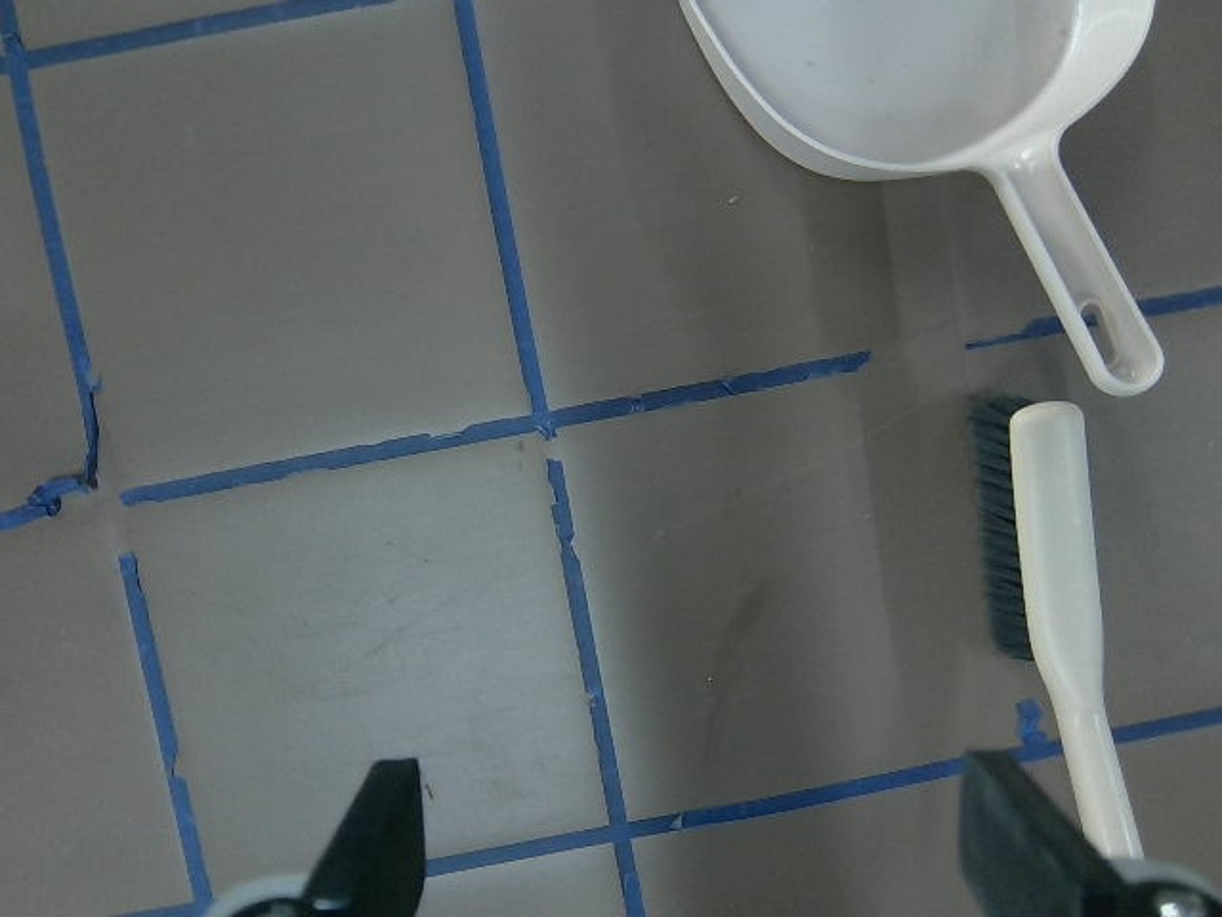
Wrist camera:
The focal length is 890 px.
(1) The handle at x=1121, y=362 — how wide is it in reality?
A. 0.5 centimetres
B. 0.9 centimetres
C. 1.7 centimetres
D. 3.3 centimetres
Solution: D
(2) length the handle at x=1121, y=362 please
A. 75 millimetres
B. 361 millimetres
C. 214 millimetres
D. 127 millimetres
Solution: D
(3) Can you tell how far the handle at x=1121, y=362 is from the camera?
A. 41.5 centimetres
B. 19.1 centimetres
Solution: A
